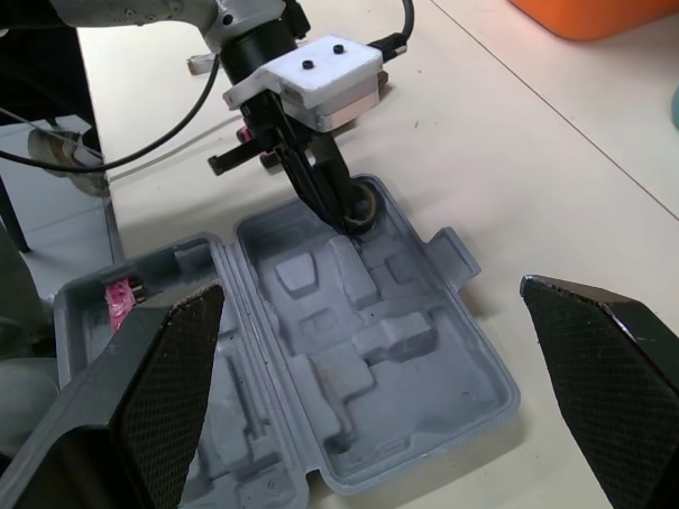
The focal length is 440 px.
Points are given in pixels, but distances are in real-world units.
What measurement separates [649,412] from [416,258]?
24.5cm

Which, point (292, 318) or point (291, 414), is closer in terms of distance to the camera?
point (291, 414)

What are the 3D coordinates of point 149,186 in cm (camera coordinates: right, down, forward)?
(-16.6, -5.9, 38.1)

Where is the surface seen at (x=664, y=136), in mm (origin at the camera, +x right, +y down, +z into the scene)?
(289, -105, 388)

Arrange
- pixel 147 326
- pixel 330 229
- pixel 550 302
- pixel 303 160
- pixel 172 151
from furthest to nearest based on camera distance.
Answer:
pixel 172 151, pixel 330 229, pixel 303 160, pixel 550 302, pixel 147 326

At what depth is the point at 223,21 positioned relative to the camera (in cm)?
25.4

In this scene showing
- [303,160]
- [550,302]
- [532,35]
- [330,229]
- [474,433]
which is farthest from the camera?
[532,35]

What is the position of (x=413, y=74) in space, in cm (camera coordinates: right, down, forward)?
(7.7, -18.7, 45.6)

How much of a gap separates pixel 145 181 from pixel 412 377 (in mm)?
283

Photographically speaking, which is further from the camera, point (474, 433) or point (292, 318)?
point (292, 318)

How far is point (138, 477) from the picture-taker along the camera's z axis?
0.198 ft

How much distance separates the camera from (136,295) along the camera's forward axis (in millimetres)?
307

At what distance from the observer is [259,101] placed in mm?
261

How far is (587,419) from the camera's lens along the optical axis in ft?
0.26

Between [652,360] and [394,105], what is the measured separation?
1.305 feet

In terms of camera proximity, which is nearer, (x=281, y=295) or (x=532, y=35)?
(x=281, y=295)

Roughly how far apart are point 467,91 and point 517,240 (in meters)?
0.19

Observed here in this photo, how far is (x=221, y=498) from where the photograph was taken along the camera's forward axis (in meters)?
0.23

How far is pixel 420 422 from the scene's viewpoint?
0.823ft

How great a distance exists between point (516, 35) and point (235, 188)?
35.6 cm

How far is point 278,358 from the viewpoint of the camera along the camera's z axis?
10.44 inches

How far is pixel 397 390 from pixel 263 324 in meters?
0.09

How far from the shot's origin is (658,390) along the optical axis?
6.1 centimetres
